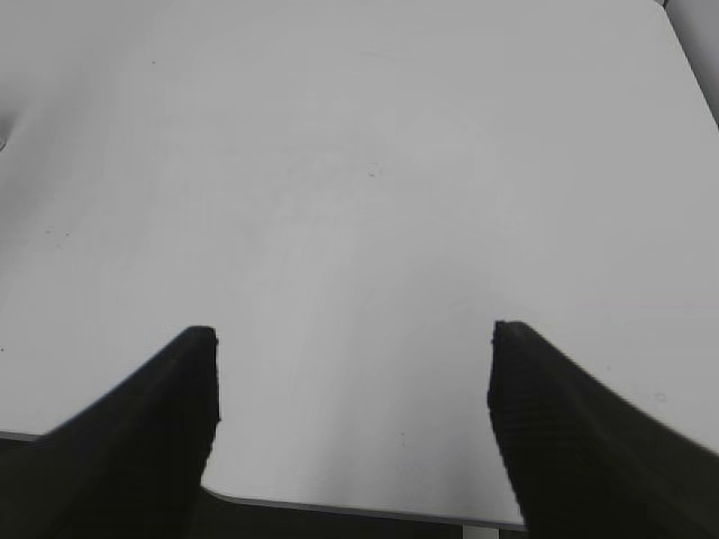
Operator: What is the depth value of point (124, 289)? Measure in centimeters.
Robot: 40.7 centimeters from the camera.
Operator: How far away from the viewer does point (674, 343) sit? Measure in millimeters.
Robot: That's 392 millimeters.
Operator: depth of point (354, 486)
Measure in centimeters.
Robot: Roughly 33.0 centimeters.
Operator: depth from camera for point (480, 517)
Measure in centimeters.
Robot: Around 32.2 centimeters.
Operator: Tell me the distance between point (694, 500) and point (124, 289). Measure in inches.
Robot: My estimate is 16.0 inches.
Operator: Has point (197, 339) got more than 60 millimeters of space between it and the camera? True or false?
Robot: True
